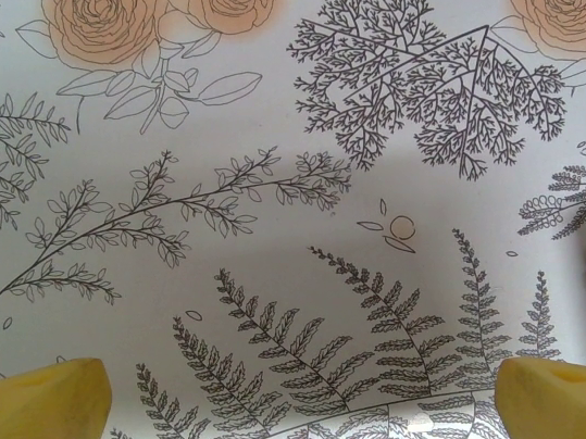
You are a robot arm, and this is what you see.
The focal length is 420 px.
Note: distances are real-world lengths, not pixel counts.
(1) How far is it from point (163, 372) over to point (219, 14)? No need to be exact. Write numbers in words.
Solution: One hundred twelve millimetres
(2) Give me the range from the camera to point (373, 311). No need to be exact. Write numbers in words.
Solution: One hundred twenty-six millimetres
(3) Guess how far point (219, 14) is from the lens. No need to be exact. Write numbers in words.
Solution: One hundred thirty-three millimetres
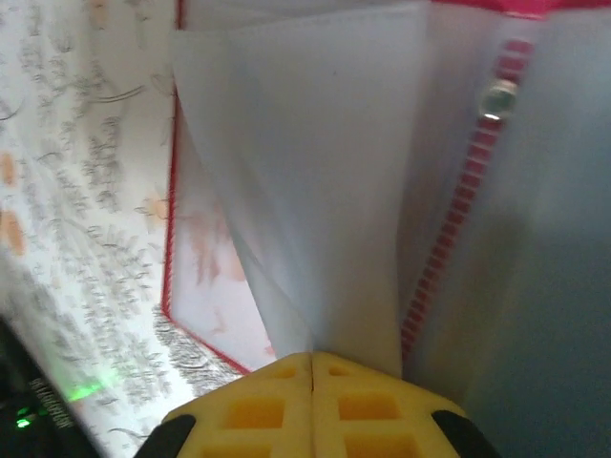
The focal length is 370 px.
(4) How far is it from point (12, 346) over to point (248, 190)? No need to be exact. Write numbers in words.
Solution: Two hundred fifty-four millimetres
(5) Give me the range from the camera to point (67, 76). No need to be exact. Write numbers in words.
Solution: One hundred fifty-two millimetres
(6) Guess how far point (356, 16) is from the lens. No need to be exact. Write numbers in words.
Solution: Seventy-six millimetres
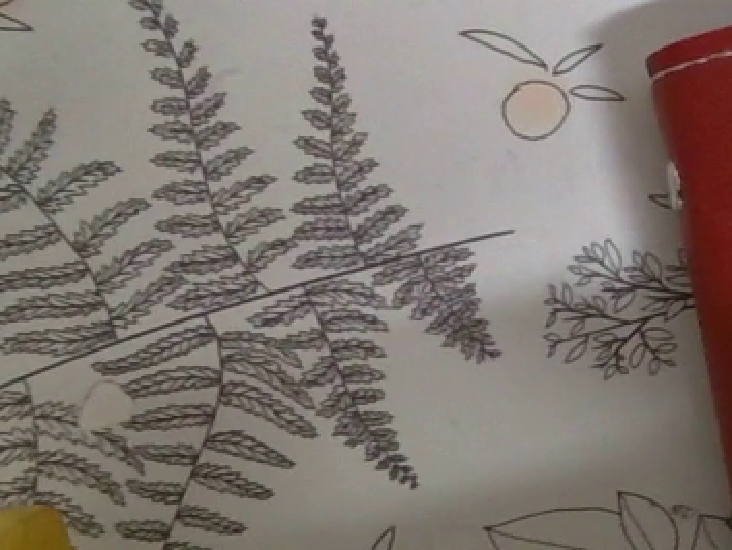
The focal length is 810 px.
(7) How far is it from point (584, 79) over to point (482, 340)? No need to be exact. Write numbers in words.
Solution: Thirty-six millimetres
(8) Give me the range from the camera to point (344, 493). No need to be exact. Write numbers in words.
Solution: One hundred five millimetres
(9) Guess how far point (584, 79) is from the lens. No need to be exact. Write numbers in words.
Solution: One hundred two millimetres
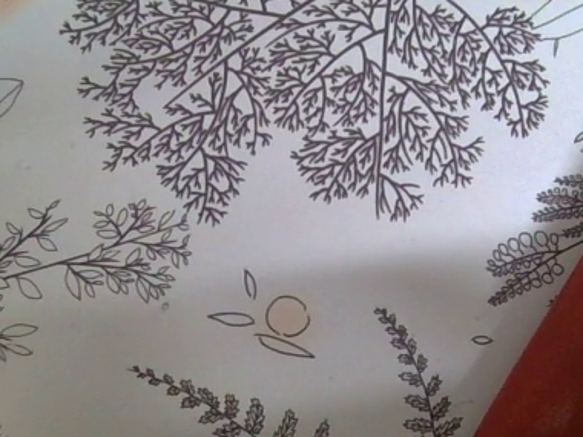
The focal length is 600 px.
(10) How far is it from point (404, 45) over to point (329, 71)? No need to be exact. Write numbers in words.
Solution: Fourteen millimetres
(11) Give me the range from the camera to point (106, 20). No need to be exact. Write numbers in words.
Solution: One hundred ten millimetres
(12) Guess how far point (206, 23) is from the lens. No need to be exact. Write numbers in words.
Solution: One hundred nine millimetres
